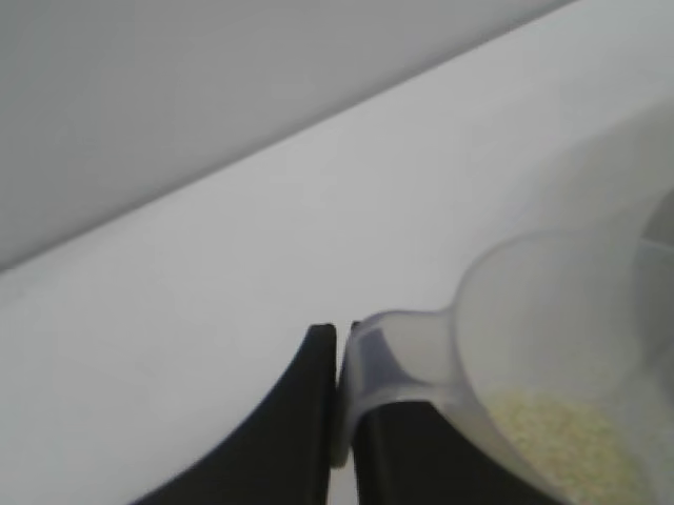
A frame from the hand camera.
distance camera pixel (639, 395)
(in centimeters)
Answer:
roughly 18.5 cm
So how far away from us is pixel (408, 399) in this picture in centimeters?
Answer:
roughly 8.9 cm
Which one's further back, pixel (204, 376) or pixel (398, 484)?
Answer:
pixel (204, 376)
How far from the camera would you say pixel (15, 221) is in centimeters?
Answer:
roughly 36.0 cm
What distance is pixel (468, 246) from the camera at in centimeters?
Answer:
roughly 25.1 cm
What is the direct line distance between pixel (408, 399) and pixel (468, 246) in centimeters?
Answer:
roughly 17.0 cm
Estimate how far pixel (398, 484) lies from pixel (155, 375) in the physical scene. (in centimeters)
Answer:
roughly 20.4 cm
